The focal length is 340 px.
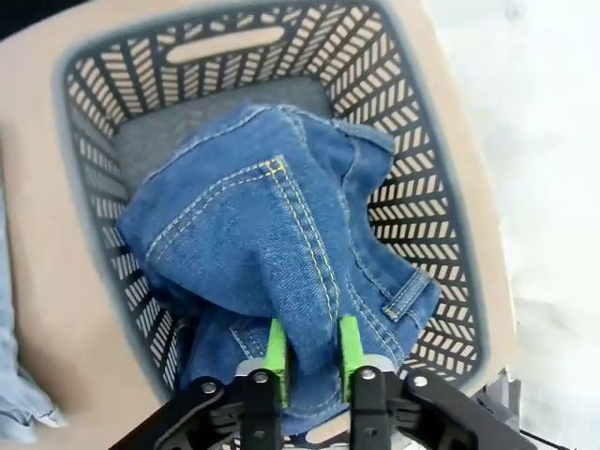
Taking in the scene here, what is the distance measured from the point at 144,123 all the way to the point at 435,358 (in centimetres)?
32.2

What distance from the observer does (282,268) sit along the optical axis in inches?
5.32

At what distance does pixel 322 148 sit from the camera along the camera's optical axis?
0.696 ft

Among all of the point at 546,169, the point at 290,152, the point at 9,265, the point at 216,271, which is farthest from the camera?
the point at 546,169

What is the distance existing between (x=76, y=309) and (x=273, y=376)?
0.23 meters

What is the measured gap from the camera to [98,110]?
20.0cm

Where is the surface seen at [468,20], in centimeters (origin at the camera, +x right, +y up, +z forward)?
(74.1, 90.4, 116.7)

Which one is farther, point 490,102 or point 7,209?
point 490,102

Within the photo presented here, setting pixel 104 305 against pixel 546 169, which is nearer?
pixel 104 305

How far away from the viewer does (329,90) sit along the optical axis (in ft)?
1.00

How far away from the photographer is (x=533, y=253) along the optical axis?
4.188 ft

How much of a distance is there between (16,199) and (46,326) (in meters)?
0.12

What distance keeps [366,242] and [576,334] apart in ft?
5.11

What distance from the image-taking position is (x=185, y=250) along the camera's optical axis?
0.15 metres

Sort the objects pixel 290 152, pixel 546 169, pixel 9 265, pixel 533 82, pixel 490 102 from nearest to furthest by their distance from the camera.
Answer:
pixel 290 152, pixel 9 265, pixel 533 82, pixel 546 169, pixel 490 102

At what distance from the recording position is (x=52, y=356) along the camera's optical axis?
9.19 inches

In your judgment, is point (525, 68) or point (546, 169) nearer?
point (525, 68)

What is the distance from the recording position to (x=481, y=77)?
124.9 cm

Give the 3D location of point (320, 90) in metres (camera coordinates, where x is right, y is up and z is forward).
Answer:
(0.020, 0.131, 0.310)

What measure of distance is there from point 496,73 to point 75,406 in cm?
162.0

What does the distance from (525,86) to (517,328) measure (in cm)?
117.2

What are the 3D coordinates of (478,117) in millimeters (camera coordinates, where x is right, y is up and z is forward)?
(816, 494, 1349)

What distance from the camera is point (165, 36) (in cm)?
16.7
